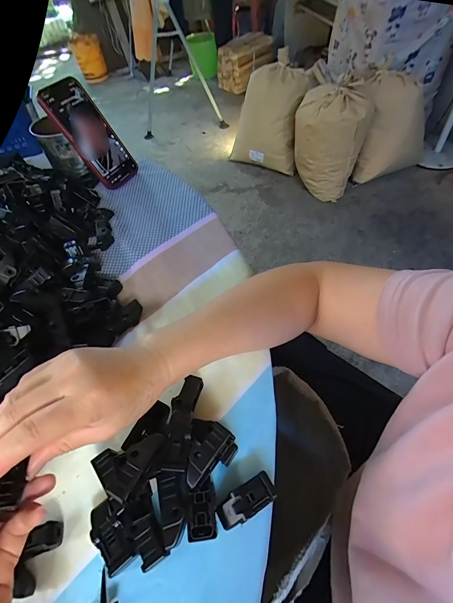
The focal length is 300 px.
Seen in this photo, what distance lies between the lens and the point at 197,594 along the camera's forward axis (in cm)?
21.4

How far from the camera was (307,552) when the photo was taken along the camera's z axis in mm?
394

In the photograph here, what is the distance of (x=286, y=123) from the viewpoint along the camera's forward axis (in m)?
1.691

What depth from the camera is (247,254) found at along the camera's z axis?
1.496 meters

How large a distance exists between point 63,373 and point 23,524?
97mm

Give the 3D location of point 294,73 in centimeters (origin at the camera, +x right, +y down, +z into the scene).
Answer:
(37.6, -126.8, 164.9)

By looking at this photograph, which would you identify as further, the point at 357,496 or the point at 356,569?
the point at 357,496

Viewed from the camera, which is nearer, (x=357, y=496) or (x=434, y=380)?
(x=434, y=380)

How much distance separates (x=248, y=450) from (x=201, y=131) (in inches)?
103.17

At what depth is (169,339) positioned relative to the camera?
0.258 metres

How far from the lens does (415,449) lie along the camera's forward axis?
0.730ft

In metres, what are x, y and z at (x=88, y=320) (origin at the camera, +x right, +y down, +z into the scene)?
(-0.151, 0.021, 0.323)

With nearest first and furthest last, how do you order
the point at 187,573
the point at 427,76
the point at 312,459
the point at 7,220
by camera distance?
the point at 187,573 < the point at 7,220 < the point at 312,459 < the point at 427,76

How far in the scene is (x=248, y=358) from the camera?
12.38 inches

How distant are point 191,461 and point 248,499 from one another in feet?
0.182

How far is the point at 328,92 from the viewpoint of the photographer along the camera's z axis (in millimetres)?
1468

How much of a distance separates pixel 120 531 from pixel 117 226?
387 mm

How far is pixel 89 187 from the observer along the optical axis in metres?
0.531

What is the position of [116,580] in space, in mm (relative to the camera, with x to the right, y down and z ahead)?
(-82, 209, 222)

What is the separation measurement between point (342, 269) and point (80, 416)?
10.86 inches

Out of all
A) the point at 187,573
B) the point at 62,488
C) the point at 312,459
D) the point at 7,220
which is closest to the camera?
the point at 187,573

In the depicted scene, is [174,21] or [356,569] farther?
[174,21]

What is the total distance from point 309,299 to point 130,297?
0.216 meters
